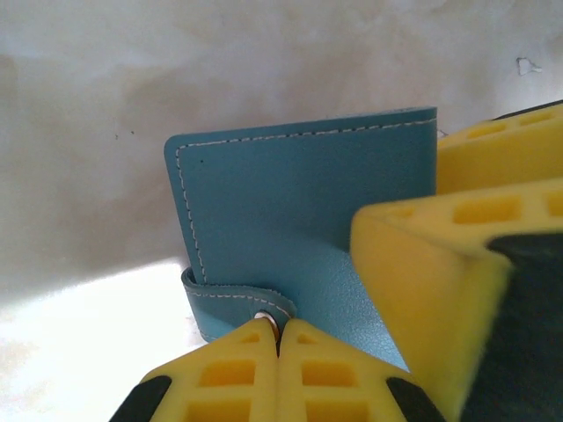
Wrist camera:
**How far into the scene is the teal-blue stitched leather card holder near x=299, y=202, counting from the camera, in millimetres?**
92 millimetres

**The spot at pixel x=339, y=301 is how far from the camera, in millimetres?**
102 millimetres

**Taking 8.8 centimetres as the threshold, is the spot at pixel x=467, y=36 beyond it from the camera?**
yes

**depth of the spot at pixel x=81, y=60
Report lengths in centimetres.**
9.4 centimetres

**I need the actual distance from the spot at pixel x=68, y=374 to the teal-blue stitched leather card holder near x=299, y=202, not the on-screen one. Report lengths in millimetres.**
102 millimetres

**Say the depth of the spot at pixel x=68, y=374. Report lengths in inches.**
4.7 inches

